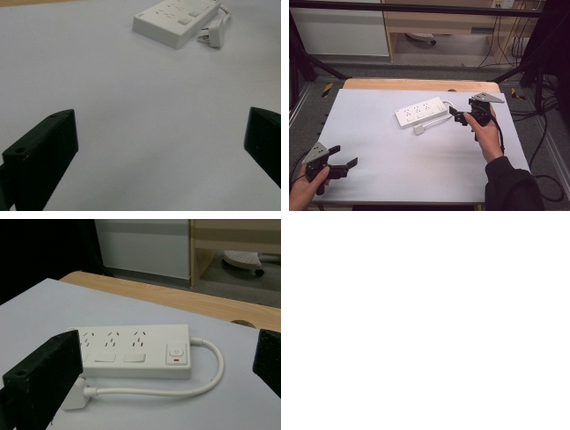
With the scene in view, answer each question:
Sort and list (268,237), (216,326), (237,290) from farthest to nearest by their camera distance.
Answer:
(237,290), (268,237), (216,326)

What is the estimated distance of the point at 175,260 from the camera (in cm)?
144.8

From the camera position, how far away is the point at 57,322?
414 millimetres

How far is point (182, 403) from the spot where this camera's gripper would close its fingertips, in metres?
0.16

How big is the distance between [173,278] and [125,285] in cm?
110.0

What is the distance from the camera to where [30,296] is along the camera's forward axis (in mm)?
526

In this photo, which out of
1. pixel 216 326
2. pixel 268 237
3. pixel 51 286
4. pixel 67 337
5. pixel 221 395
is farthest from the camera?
pixel 268 237

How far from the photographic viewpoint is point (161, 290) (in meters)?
0.48

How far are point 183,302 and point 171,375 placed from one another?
0.22m

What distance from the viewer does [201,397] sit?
0.767 feet

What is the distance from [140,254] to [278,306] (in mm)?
1072

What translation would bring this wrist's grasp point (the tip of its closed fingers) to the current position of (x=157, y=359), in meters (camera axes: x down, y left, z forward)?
(0.041, -0.009, 0.148)

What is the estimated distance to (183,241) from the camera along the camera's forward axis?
4.377ft

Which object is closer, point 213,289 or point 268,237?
point 268,237

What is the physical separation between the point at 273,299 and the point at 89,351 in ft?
4.55

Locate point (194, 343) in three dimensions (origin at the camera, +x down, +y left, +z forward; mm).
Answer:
(30, -85, 295)

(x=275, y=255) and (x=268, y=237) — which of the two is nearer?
(x=268, y=237)

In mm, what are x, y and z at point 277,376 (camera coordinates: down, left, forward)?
(22, -60, 79)

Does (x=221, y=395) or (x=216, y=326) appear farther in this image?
(x=216, y=326)

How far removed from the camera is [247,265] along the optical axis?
152.2 cm

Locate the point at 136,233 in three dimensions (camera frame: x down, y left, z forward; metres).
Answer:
(-0.701, 0.028, 1.470)

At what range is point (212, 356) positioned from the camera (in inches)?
10.90

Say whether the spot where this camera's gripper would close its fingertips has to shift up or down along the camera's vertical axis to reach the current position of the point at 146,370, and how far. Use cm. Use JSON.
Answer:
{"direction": "down", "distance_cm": 5.6}

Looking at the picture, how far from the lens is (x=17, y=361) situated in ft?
1.12

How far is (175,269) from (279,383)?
1509 millimetres

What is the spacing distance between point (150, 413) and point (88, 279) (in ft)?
1.55

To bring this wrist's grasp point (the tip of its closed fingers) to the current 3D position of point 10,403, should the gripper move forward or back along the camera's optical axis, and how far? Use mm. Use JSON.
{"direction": "back", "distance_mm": 53}
